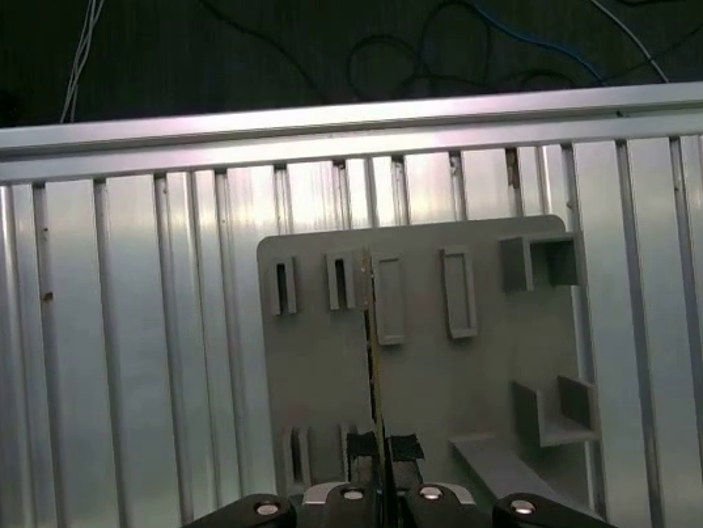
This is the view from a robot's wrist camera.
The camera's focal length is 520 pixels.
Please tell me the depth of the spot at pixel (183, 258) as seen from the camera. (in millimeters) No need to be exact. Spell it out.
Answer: three hundred forty-five millimetres
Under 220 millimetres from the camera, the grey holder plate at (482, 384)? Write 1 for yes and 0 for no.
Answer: 0
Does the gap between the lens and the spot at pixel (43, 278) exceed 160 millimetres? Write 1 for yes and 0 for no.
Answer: 1
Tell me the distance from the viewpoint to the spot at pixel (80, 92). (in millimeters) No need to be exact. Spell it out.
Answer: one thousand one hundred sixty-four millimetres
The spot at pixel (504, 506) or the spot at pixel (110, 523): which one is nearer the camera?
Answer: the spot at pixel (504, 506)
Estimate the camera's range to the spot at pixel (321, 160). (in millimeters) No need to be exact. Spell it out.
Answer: three hundred fifty-two millimetres
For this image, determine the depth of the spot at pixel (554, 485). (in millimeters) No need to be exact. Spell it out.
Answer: three hundred forty-seven millimetres
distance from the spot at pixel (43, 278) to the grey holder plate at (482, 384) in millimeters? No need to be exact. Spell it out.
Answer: three hundred one millimetres
